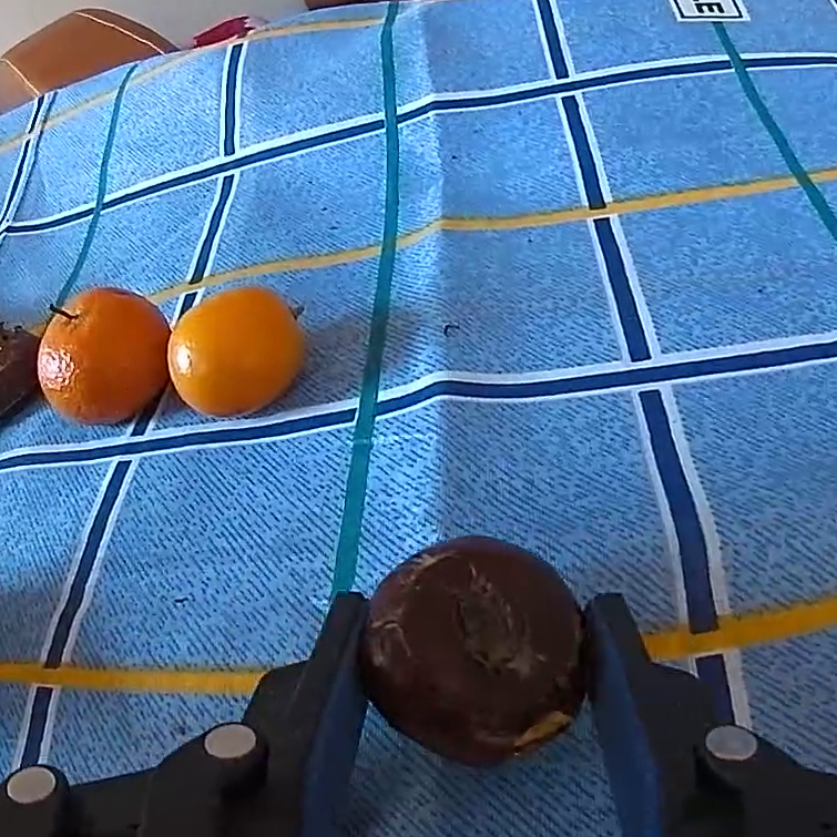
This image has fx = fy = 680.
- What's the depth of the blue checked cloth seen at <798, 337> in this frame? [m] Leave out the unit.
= 0.173
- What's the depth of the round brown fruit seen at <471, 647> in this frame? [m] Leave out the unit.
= 0.100
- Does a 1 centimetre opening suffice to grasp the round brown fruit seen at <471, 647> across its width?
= no
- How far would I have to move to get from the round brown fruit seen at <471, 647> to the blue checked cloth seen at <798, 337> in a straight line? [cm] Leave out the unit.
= 13.1
